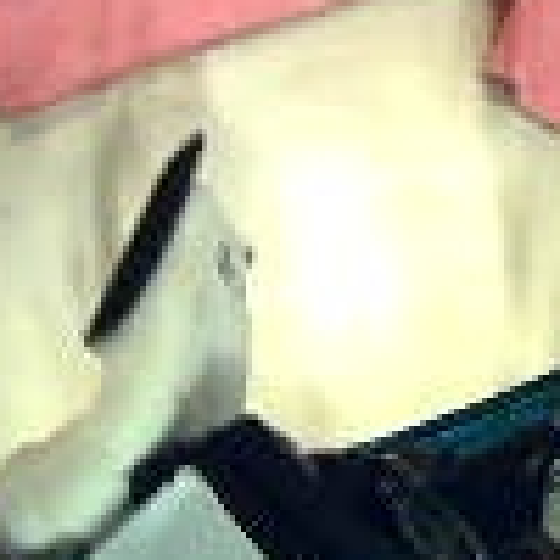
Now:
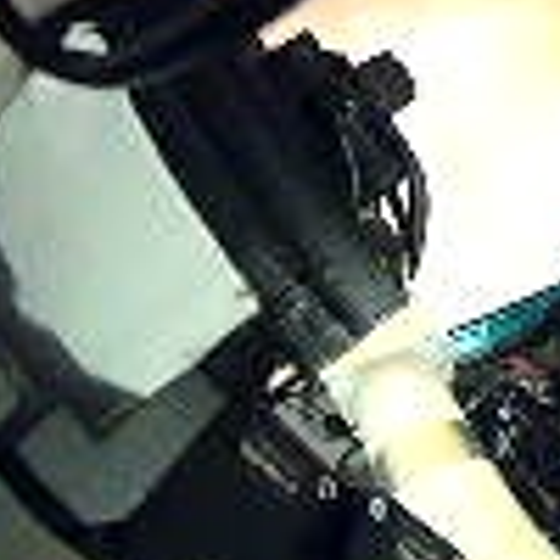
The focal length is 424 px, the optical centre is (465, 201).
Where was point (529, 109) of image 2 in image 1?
[345, 176]
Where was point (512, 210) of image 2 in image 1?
[324, 317]
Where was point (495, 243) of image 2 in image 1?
[300, 363]
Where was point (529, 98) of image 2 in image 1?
[345, 161]
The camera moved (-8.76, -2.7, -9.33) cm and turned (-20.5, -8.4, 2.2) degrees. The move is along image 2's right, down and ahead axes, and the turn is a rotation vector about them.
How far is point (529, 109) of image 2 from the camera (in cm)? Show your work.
Same point in image 1: (345, 176)
Lens distortion: small
Without the rotation = (345, 176) rotated by (20.5, 8.4, -2.2) degrees = (399, 21)
Shift in x = 399 - 529 = -130 px
Pixels from centre = 399 - 465 = -66 px
Depth = (focal length × move right - pixels from centre × move ahead) / shift = (424 × (-8.76) - (-66) × (-9.33)) / (-130) = (-3714.24 - 615.78) / (-130) = -4330.02 / (-130) = 33.3 cm
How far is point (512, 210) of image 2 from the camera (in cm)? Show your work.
Same point in image 1: (324, 317)
Lens distortion: too large to triangulate
Depth ≈ 36.0 cm
